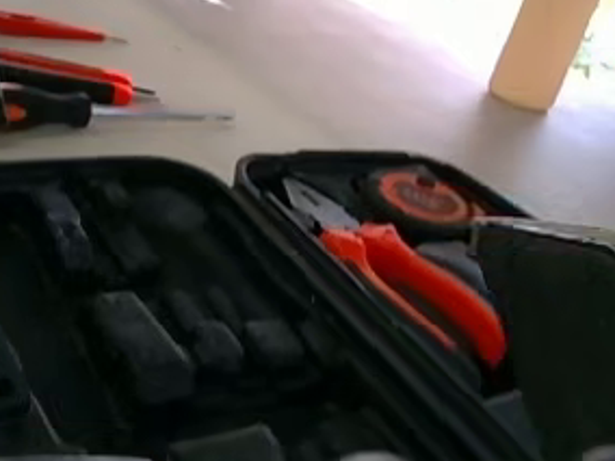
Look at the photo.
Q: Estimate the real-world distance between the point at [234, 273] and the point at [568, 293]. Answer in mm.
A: My estimate is 266 mm.
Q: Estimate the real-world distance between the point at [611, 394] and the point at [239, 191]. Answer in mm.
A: My estimate is 315 mm.
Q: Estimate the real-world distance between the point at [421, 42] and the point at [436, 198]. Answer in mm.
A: My estimate is 383 mm.
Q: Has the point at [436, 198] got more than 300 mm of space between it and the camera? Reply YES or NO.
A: YES.
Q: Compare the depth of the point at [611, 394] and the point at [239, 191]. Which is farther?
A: That would be the point at [239, 191].
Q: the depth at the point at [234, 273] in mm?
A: Somewhere near 347 mm.
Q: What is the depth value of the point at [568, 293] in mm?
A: Around 87 mm.
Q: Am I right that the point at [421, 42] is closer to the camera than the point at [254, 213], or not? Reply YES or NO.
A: NO.
